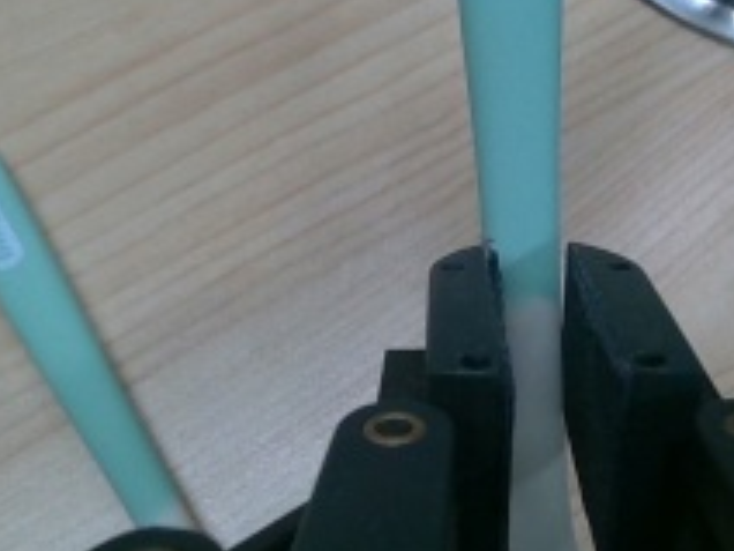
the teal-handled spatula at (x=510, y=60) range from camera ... 9.7 cm
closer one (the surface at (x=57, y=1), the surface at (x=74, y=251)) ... The surface at (x=74, y=251)
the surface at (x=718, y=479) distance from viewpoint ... 6.4 cm
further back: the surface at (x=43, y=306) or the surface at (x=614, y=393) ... The surface at (x=43, y=306)
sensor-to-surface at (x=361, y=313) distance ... 17.0 cm
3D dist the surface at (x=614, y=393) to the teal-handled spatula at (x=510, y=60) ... 4.6 cm
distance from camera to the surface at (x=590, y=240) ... 17.1 cm
